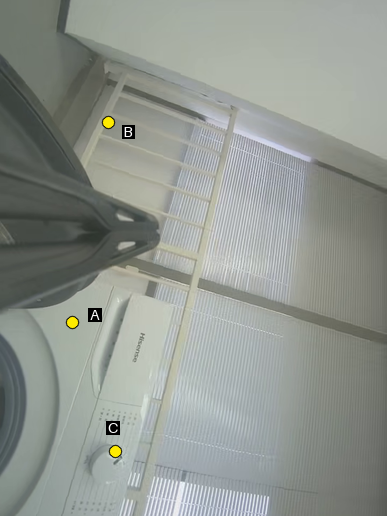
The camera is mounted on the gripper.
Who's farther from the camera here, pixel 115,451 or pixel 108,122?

pixel 108,122

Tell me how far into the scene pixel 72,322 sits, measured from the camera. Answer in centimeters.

around 47.0 cm

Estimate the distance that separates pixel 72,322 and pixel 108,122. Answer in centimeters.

around 131.7 cm

